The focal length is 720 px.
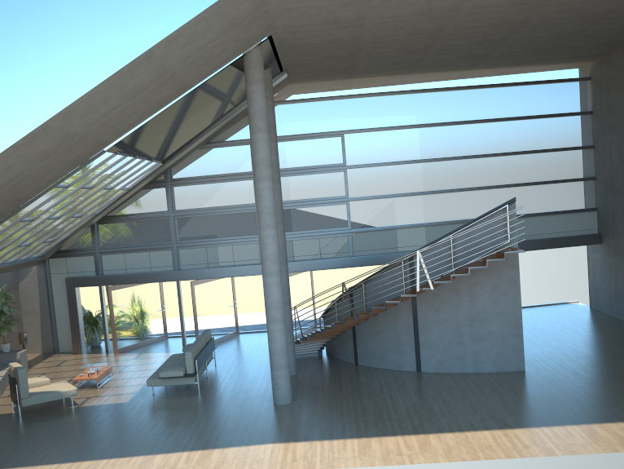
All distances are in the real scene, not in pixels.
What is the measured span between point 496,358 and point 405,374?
1.95 meters

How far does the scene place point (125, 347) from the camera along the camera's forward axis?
2078cm

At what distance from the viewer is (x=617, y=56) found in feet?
62.7

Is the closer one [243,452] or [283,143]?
[243,452]

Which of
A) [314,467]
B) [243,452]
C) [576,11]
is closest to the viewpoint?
[314,467]

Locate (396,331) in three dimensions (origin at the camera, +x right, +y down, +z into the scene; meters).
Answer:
(1.87, 2.15, 16.06)

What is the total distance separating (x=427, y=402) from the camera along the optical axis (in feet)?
44.4

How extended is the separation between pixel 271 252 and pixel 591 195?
38.1ft

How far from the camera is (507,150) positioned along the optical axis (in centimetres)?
2084

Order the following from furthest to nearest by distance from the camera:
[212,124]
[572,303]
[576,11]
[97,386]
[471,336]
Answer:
[572,303]
[212,124]
[97,386]
[471,336]
[576,11]

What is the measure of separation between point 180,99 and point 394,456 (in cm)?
763

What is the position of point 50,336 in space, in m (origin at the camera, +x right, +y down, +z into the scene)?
(-7.91, 3.07, 21.39)

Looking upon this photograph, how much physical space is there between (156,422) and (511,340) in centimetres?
747

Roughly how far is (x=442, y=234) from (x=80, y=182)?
10285mm

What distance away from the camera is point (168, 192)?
20.3 m

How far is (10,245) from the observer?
16333mm

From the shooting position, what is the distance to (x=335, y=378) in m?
15.9

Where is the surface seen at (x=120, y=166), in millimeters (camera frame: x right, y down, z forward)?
(-4289, -1513, 16040)

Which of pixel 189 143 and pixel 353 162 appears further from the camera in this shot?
pixel 353 162

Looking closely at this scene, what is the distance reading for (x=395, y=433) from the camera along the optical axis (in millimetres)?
11908

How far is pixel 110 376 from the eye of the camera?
1742 cm

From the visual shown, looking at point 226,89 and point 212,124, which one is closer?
point 226,89

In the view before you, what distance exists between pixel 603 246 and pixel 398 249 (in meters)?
5.85
